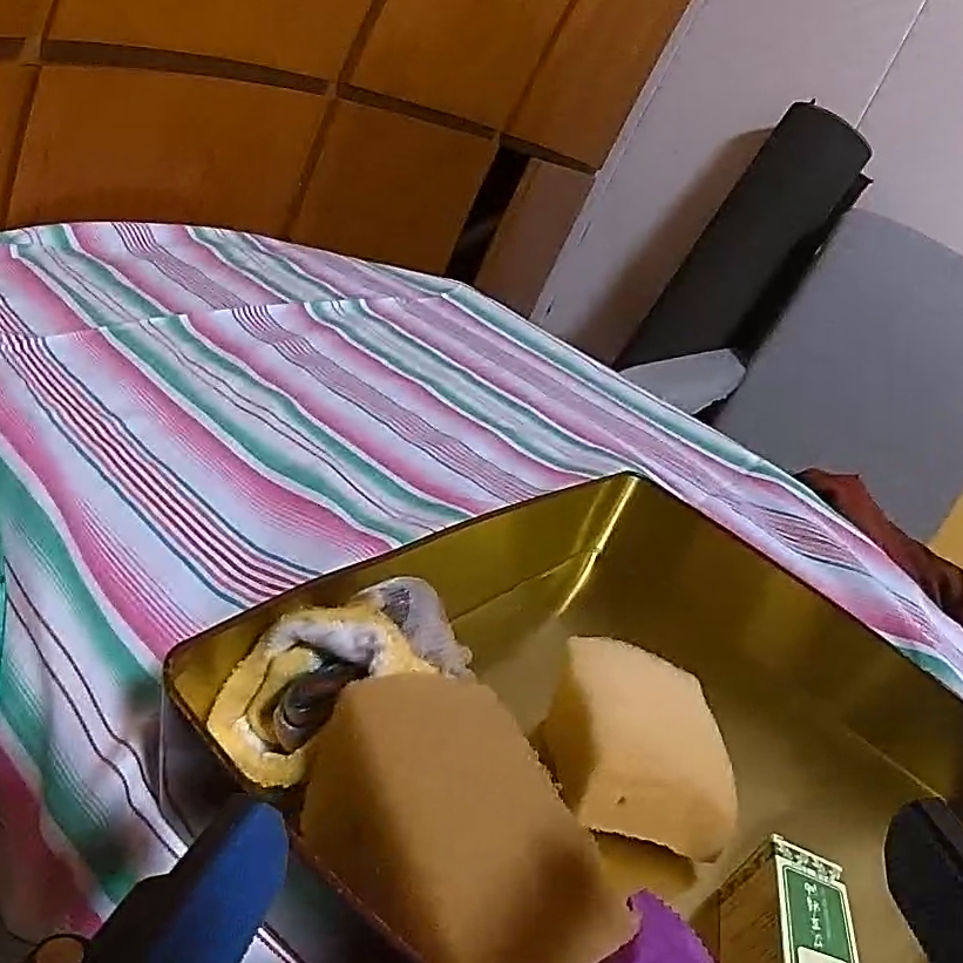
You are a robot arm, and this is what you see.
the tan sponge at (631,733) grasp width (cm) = 6.5
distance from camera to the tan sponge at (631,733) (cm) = 22.2
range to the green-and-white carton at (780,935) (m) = 0.181
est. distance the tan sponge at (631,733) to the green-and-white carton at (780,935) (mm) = 78
